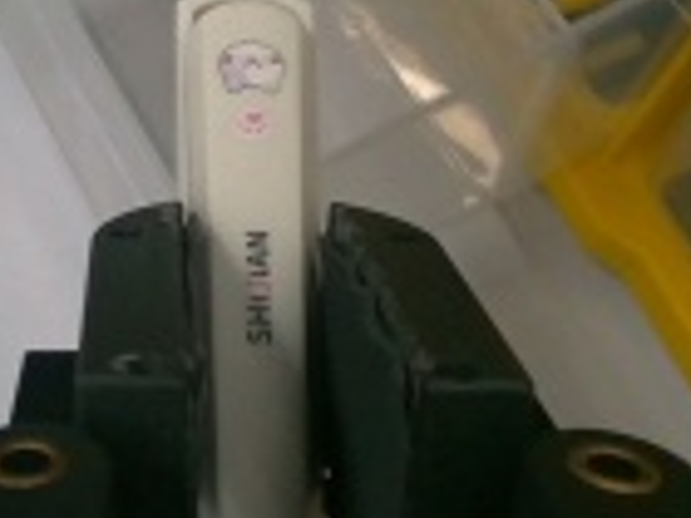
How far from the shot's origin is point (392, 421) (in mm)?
76

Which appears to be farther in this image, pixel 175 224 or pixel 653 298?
pixel 653 298

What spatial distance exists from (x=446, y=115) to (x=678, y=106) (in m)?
0.07

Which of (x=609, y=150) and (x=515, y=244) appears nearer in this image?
(x=609, y=150)

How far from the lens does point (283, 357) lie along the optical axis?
0.09 meters

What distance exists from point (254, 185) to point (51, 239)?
7.28 inches

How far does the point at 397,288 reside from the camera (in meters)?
0.08

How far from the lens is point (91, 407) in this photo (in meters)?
0.07

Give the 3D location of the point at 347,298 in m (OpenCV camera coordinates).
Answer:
(0.000, 0.003, 0.087)

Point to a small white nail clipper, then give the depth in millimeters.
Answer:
(254, 288), 90 millimeters

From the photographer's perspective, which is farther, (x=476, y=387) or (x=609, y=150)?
(x=609, y=150)

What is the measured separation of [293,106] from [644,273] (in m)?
0.18

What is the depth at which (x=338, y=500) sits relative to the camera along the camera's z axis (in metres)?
0.09

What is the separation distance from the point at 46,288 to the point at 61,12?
0.342 feet

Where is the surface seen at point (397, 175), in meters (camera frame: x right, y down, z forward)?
(0.008, -0.015, 0.195)

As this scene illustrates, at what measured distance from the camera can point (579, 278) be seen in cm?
27.4

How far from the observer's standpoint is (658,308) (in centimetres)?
25.4

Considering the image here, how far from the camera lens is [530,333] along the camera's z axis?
0.27m
